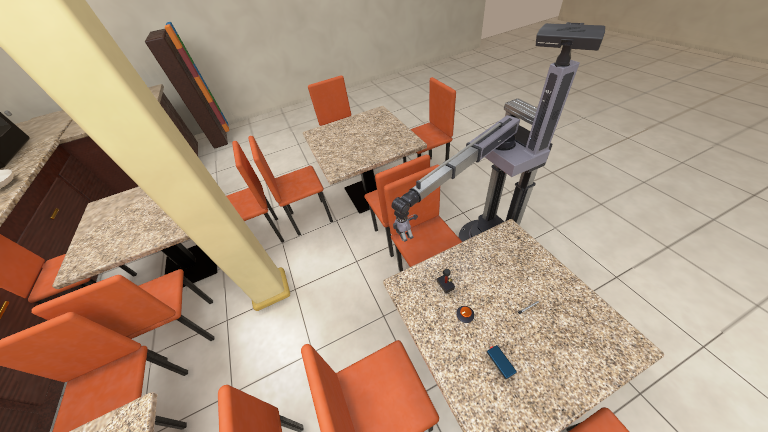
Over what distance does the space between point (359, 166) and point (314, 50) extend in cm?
347.6

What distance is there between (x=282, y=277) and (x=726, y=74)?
22.120 feet

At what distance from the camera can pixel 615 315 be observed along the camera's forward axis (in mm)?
1366

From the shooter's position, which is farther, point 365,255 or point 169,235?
point 365,255

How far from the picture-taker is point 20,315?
206.7 cm

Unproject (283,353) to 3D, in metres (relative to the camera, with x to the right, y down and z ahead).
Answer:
(-0.769, 1.052, 2.152)

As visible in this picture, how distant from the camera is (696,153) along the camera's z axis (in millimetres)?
3109

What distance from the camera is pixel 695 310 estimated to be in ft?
6.640

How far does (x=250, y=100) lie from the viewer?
483.0 cm

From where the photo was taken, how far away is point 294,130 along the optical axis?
4513 millimetres

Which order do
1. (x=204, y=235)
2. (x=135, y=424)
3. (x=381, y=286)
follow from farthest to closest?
(x=381, y=286), (x=204, y=235), (x=135, y=424)

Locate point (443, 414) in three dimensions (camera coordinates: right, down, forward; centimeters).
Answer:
(37.7, 125.7, 178.1)

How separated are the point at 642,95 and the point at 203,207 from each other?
18.336 ft

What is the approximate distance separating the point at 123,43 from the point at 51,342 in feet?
13.551

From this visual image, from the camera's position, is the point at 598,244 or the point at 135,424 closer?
the point at 135,424

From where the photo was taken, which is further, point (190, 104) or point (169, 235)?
point (190, 104)

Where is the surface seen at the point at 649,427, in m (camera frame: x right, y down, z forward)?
(1.537, 1.225, 1.628)

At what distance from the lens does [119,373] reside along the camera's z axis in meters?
1.691

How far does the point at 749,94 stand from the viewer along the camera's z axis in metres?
3.751

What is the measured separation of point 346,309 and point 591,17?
7907 millimetres

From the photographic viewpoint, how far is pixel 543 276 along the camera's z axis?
1545mm

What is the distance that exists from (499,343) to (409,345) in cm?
90.1

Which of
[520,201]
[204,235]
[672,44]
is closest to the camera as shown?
[204,235]
